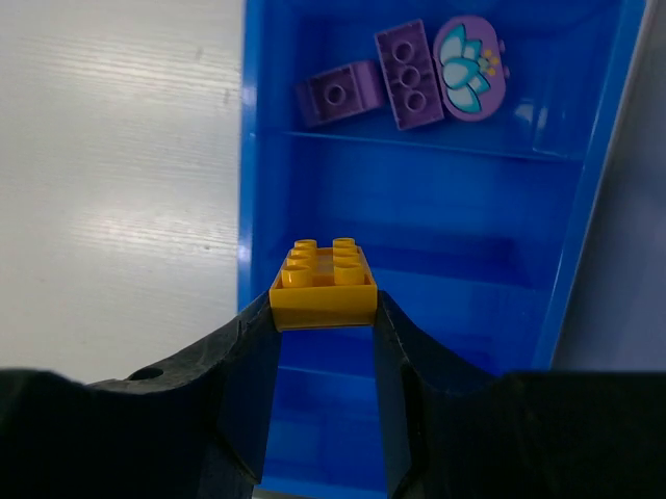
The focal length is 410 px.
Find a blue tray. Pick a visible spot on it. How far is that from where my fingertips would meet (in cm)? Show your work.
Where the fingertips would meet: at (326, 298), depth ≈ 14.9 cm
Blue tray: at (465, 213), depth ≈ 31.1 cm
Ahead = object depth − fingertip depth = 31.1 − 14.9 = 16.2 cm
Right of the fingertips ≈ 10.0 cm
Down from the fingertips ≈ -4.4 cm
Straight-line distance = √(ahead² + right² + down²) = √(16.2² + 10.0² + (-4.4)²) = 19.5 cm
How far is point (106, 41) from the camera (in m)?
0.303
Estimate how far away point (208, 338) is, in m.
0.099
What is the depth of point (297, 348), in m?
0.321
